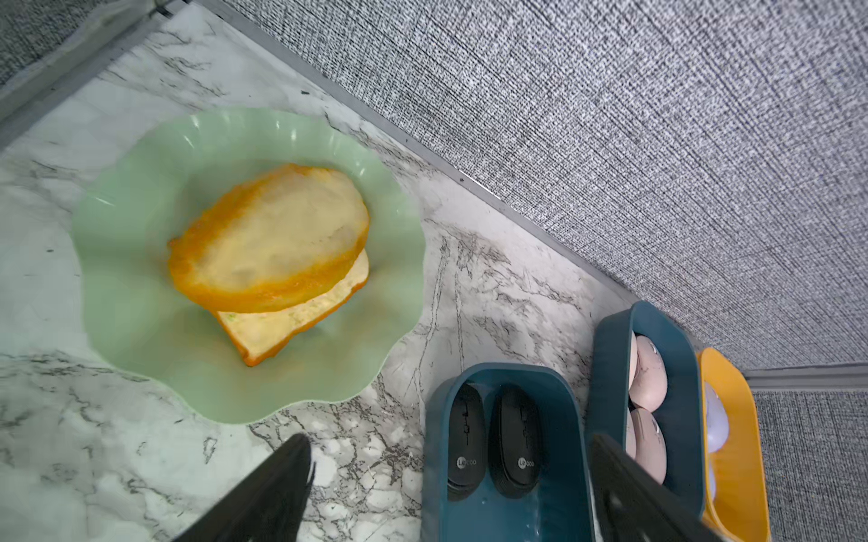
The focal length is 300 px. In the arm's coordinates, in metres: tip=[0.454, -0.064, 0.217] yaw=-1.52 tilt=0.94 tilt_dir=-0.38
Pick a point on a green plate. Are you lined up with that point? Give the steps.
Green plate: at (152, 334)
Going straight down, the gripper lands at: (325, 415)
Error right in the picture ≈ -0.118 m
Error up in the picture ≈ 0.049 m
Picture right, in the arm's axes = (cos(yaw), sin(yaw)) = (cos(-1.52), sin(-1.52)) = (0.051, -0.999)
Picture up, in the arm's axes = (-sin(yaw), cos(yaw)) = (0.999, 0.051)
Move = error right · picture right + error up · picture up = -0.118 · (0.051, -0.999) + 0.049 · (0.999, 0.051) = (0.043, 0.120) m
Target = tip + move = (0.454, -0.064) + (0.043, 0.120) = (0.497, 0.056) m
Length of the move = √(0.043² + 0.120²) = 0.127 m
Lined up (within 0.02 m)? 0.127 ≥ 0.02, so no
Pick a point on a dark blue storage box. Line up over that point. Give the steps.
Dark blue storage box: at (549, 514)
Going straight down, the gripper lands at: (325, 415)
Error right in the picture ≈ 0.223 m
Error up in the picture ≈ -0.090 m
Picture right, in the arm's axes = (cos(yaw), sin(yaw)) = (cos(-1.52), sin(-1.52)) = (0.051, -0.999)
Picture up, in the arm's axes = (-sin(yaw), cos(yaw)) = (0.999, 0.051)
Move = error right · picture right + error up · picture up = 0.223 · (0.051, -0.999) + (-0.090) · (0.999, 0.051) = (-0.079, -0.227) m
Target = tip + move = (0.454, -0.064) + (-0.079, -0.227) = (0.375, -0.291) m
Length of the move = √((-0.079)² + (-0.227)²) = 0.240 m
Lined up before the move (within 0.02 m)? 0.240 ≥ 0.02, so no
